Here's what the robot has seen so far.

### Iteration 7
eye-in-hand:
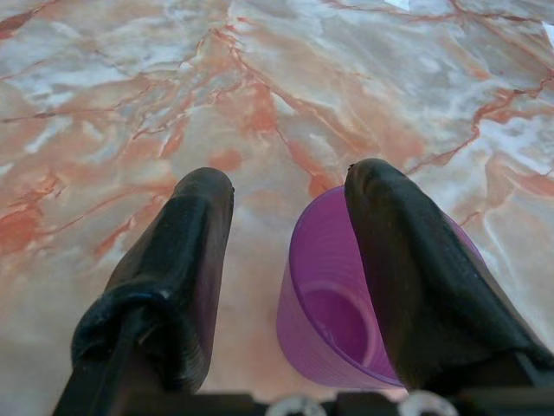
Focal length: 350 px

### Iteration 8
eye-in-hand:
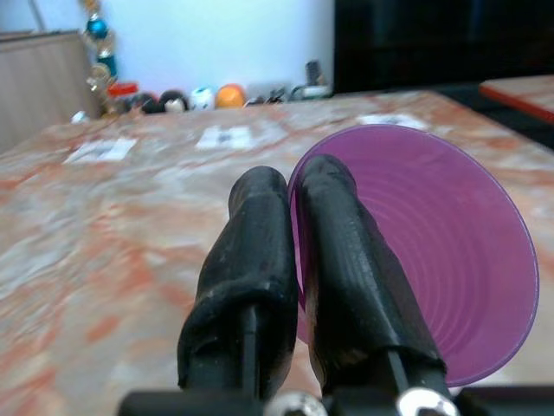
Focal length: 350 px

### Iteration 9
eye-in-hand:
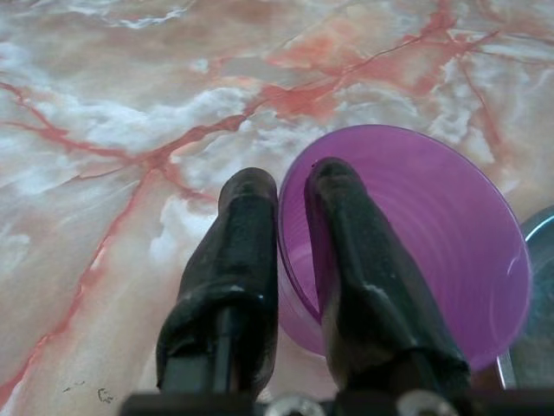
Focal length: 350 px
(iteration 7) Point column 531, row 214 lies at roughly 27.2 cm from the camera.
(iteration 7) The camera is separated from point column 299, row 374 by 17.3 cm.
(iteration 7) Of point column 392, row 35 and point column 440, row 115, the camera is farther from point column 392, row 35.
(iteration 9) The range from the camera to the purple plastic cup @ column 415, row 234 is 15.3 cm.
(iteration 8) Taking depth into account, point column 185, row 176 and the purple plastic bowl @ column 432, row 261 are 43.3 cm apart.
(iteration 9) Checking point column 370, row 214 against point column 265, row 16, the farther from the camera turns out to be point column 265, row 16.
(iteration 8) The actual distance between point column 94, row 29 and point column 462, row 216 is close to 146.5 cm.
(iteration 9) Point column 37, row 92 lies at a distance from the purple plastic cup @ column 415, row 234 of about 29.7 cm.
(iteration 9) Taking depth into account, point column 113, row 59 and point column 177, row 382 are 32.2 cm apart.
